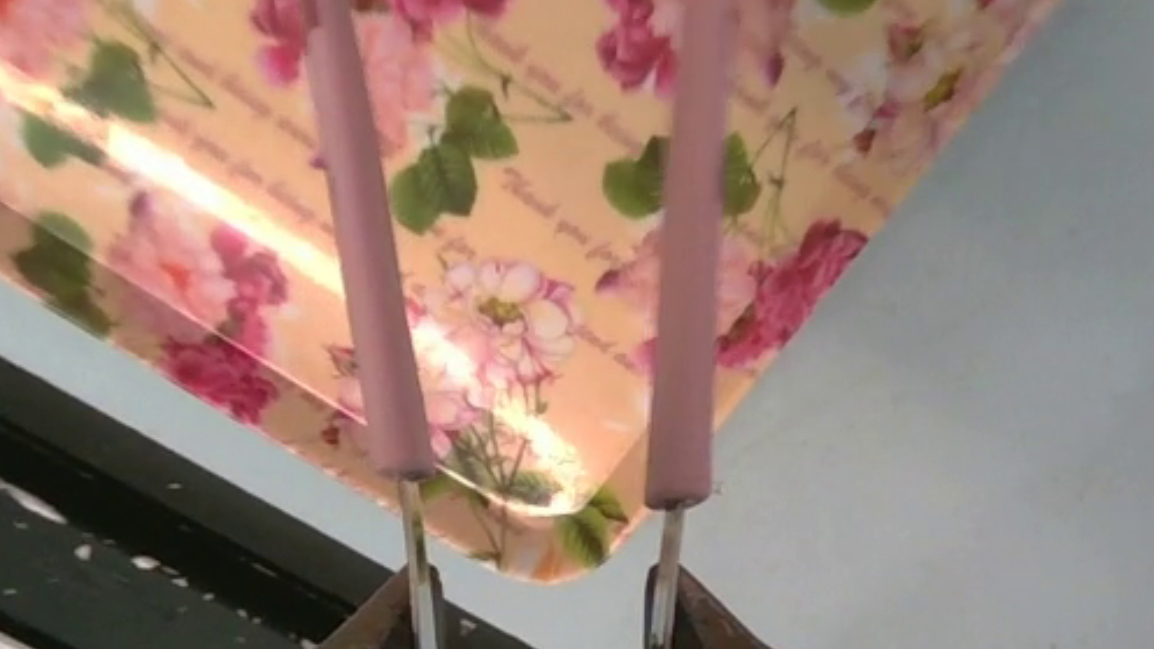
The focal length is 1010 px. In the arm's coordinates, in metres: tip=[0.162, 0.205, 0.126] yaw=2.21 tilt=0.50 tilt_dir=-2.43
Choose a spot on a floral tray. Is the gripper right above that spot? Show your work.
Floral tray: at (19, 63)
Going straight down, the gripper lands at: (565, 367)
Error right in the picture ≈ -0.126 m
Error up in the picture ≈ 0.076 m
Picture right, in the arm's axes = (cos(yaw), sin(yaw)) = (cos(2.21), sin(2.21)) = (-0.597, 0.803)
Picture up, in the arm's axes = (-sin(yaw), cos(yaw)) = (-0.803, -0.597)
Move = error right × picture right + error up × picture up = -0.126 × (-0.597, 0.803) + 0.076 × (-0.803, -0.597) = (0.014, -0.147) m
Target = tip + move = (0.162, 0.205) + (0.014, -0.147) = (0.176, 0.058) m
Distance to move = √(0.014² + (-0.147)²) = 0.148 m
Lined up (within 0.02 m)? 0.148 ≥ 0.02, so no
